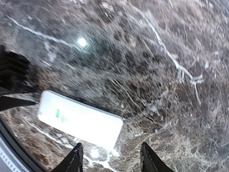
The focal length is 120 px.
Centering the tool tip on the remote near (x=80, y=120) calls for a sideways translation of 0.047 metres left.
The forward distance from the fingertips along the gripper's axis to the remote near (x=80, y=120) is 0.076 metres.
